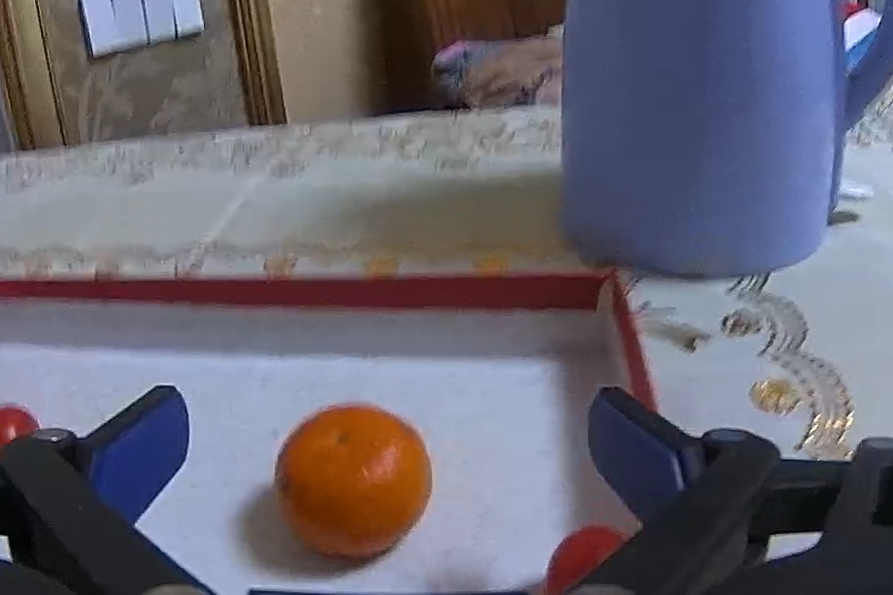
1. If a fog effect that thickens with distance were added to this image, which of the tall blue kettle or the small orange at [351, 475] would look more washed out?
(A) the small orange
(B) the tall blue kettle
(B) the tall blue kettle
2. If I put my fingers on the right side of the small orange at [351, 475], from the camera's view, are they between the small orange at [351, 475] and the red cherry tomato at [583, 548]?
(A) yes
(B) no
(A) yes
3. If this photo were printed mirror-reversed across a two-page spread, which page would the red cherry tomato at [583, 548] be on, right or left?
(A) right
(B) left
(B) left
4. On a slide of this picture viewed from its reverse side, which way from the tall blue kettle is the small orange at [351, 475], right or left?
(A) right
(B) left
(A) right
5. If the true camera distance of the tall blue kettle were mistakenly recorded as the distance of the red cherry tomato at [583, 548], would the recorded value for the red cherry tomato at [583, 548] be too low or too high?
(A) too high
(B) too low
(A) too high
